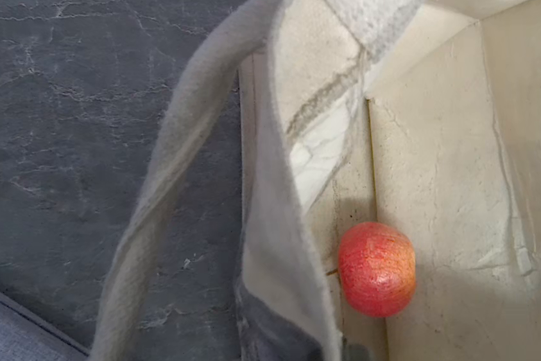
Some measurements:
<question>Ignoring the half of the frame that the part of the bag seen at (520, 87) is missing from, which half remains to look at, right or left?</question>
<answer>right</answer>
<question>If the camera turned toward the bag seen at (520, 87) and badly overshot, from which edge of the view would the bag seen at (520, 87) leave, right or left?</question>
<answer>left</answer>
